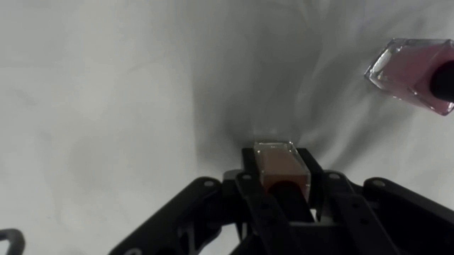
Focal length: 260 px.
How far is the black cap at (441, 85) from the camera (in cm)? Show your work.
True size ~ 1.5 cm
Opposite edges: (441, 65), (441, 99)
Size in the image = 99 - 65 = 34 px
Depth = focal length * true size / size in the image = 260 * 1.5 / 34 = 11.5 cm
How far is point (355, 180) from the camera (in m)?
0.186
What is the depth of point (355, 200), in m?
0.100
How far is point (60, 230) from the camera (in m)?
0.208
